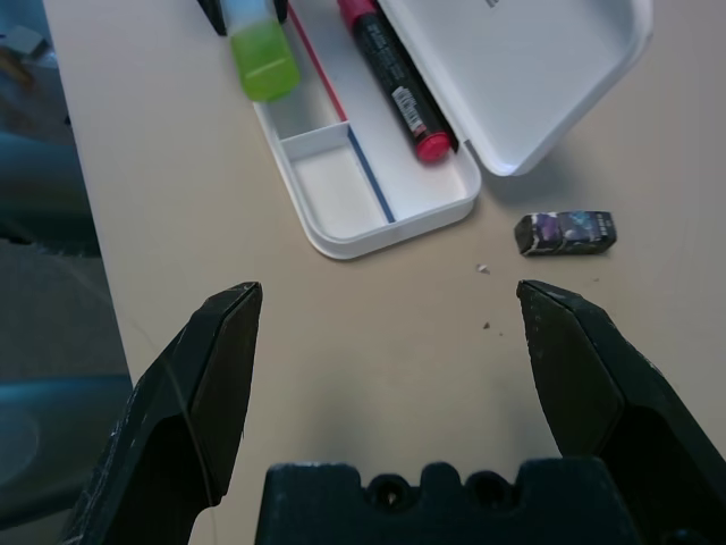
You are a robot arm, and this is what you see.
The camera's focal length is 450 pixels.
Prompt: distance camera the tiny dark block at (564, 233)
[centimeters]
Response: 20.7 centimeters.

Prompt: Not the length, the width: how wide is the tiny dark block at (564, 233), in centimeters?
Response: roughly 2.0 centimeters

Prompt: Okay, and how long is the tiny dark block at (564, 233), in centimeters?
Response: About 4.6 centimeters, I think.

